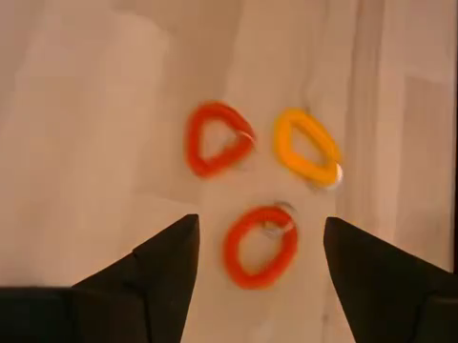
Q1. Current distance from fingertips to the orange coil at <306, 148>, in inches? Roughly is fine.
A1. 5 in

